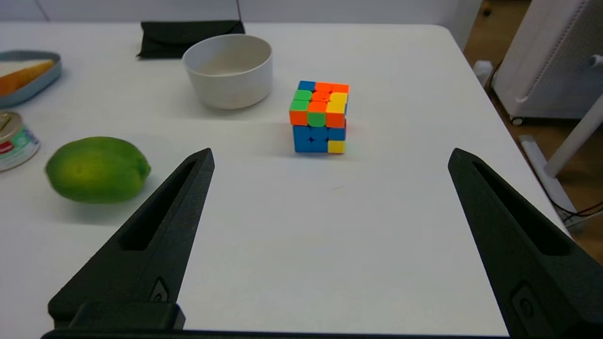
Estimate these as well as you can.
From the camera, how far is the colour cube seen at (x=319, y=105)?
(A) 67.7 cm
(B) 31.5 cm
B
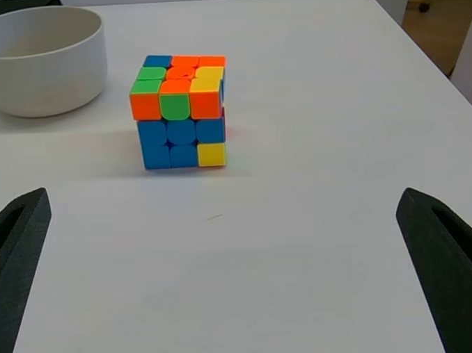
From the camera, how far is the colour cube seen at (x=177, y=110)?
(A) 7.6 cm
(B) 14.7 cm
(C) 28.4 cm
C
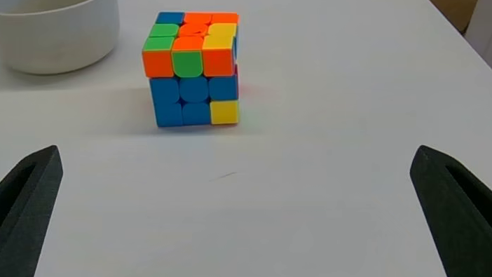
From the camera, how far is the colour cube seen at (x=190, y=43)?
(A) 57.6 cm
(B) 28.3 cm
B
